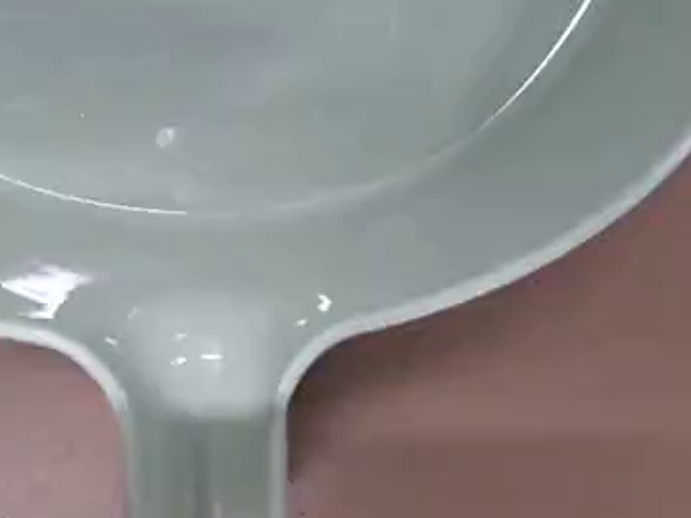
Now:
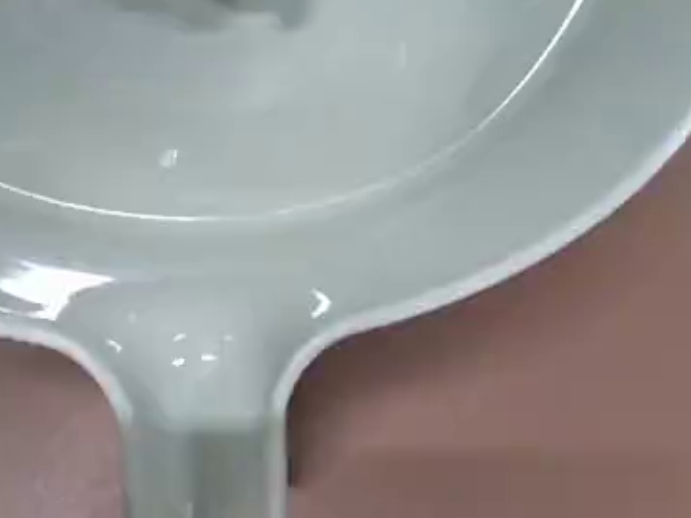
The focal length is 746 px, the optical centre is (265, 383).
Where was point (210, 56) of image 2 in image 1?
out of view
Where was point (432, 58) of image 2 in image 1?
out of view
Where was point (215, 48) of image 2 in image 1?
out of view
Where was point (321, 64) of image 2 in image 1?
out of view
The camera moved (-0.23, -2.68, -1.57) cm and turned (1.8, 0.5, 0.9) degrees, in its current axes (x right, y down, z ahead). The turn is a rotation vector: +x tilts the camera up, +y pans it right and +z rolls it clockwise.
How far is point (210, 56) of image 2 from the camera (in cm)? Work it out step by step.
Same point in image 1: out of view, so can't triangulate
Depth by eye ≈ 18.5 cm
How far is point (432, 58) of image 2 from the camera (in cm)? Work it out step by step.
Same point in image 1: out of view, so can't triangulate
Depth by eye ≈ 18.2 cm
